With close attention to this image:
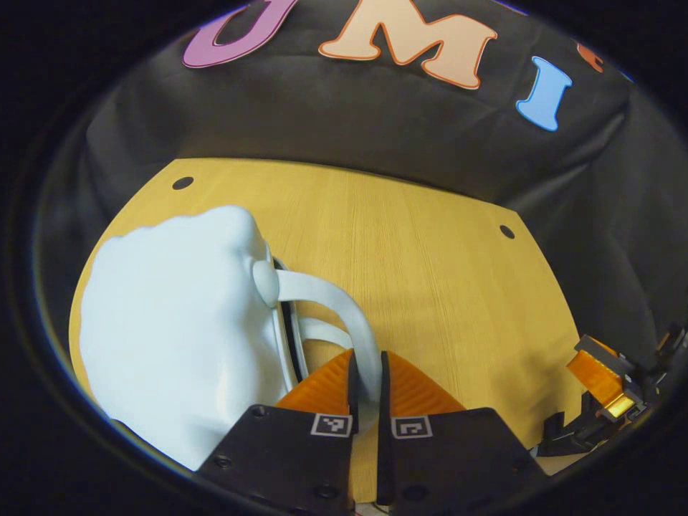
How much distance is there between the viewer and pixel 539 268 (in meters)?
0.454

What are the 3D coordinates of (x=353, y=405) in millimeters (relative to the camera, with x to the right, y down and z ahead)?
(2, 73, 80)

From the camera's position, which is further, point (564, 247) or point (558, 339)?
point (564, 247)

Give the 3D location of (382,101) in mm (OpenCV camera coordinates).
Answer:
(67, -380, 376)

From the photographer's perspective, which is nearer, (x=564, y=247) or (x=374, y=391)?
(x=374, y=391)

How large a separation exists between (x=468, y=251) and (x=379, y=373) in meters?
0.415

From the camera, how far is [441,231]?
46.0 cm

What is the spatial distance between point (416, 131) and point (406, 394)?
21.68 inches

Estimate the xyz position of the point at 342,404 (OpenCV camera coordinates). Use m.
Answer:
(-0.003, 0.073, 0.082)

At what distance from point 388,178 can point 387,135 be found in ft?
0.455

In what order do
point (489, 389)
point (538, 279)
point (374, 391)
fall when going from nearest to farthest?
1. point (374, 391)
2. point (489, 389)
3. point (538, 279)

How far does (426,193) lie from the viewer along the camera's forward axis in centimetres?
55.4

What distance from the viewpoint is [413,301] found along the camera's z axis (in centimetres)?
34.0

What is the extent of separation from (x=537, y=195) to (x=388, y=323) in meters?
0.618

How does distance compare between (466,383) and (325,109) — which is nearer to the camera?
(466,383)

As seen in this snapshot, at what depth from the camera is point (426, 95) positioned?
0.352m

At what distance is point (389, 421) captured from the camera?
6.5cm

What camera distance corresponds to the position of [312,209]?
1.431 ft

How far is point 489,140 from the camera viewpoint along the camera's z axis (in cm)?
42.2

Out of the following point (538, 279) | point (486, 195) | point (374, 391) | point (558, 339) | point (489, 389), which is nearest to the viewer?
point (374, 391)

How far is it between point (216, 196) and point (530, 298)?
73.3 cm

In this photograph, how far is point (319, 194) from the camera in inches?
18.52

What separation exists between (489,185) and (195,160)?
851 mm
